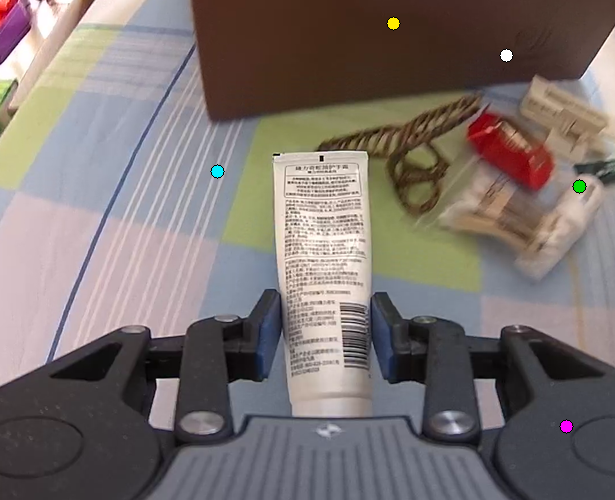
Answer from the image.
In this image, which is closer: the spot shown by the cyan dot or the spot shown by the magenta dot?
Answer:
That's the spot shown by the magenta dot.
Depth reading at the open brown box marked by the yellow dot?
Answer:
Maybe 8.5in.
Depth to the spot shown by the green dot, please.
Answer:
9.1in.
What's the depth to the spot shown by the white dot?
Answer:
It's roughly 10.3in from the lens.
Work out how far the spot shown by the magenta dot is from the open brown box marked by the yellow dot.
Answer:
I get 8.9in.
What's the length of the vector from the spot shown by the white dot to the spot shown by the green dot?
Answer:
About 4.4in, straight-line.
